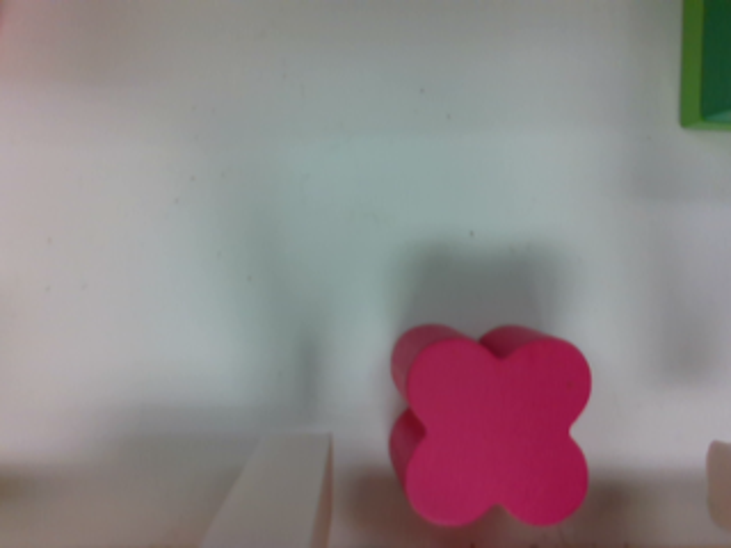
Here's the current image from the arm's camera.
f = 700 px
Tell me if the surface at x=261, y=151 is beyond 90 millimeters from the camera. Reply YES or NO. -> YES.
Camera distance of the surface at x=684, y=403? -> Approx. 179 millimeters.
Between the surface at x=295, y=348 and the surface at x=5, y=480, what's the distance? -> Approx. 74 millimeters.
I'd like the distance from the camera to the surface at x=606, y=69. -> Approx. 175 millimeters.
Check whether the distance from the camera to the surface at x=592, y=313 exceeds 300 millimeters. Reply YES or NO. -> NO.
